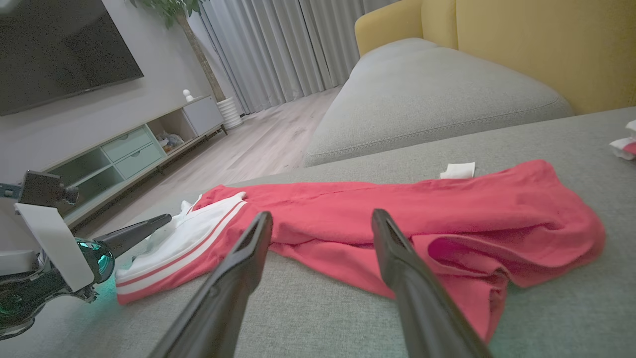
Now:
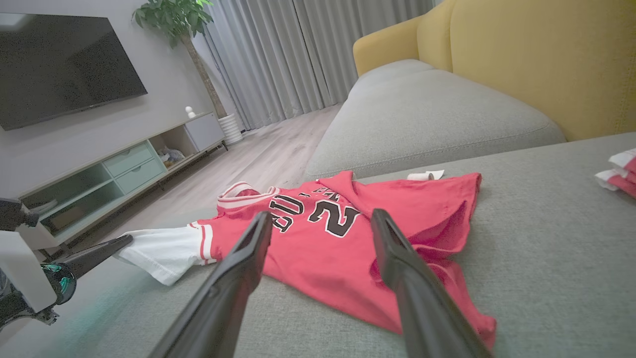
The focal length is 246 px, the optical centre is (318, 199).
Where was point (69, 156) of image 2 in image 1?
[67, 142]
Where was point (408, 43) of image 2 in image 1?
[412, 21]
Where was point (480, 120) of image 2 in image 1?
[487, 95]
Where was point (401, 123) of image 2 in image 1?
[404, 100]
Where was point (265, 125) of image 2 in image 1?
[265, 108]
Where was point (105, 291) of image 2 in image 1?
hidden
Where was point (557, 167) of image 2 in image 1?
[568, 138]
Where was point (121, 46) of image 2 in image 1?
[116, 28]
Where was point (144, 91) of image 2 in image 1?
[140, 74]
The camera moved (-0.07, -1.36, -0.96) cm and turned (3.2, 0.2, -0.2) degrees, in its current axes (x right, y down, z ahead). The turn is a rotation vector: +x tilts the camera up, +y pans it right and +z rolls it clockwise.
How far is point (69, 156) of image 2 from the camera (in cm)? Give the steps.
Match in image 1: (67, 142)
Lens distortion: too large to triangulate
Depth by eye ≈ 182.7 cm
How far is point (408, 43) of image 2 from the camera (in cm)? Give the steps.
Match in image 1: (412, 21)
Lens distortion: small
Corrected for the turn = (412, 21) rotated by (-3.2, -0.2, 0.2) degrees = (408, 42)
Parallax in y = 42 - 43 = -1 px, too small to triangulate
Depth by eye ≈ 225.6 cm
